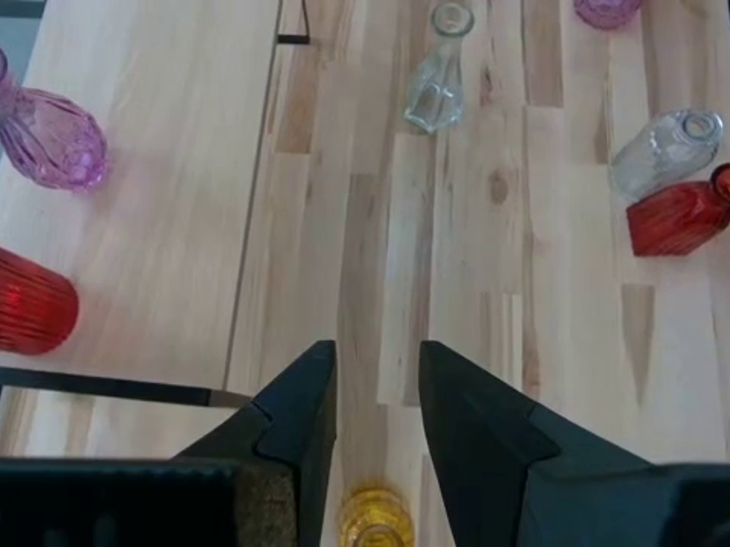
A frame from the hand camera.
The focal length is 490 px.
Hand placement for shoving the purple vase at <50, 134> toward the gripper: left or right side of it, from the camera's view? Answer: Left
With zero at the image's left edge, would a horizontal ruler reading at the purple vase at <50, 134> exceed one at the yellow vase at <382, 523>? Answer: No
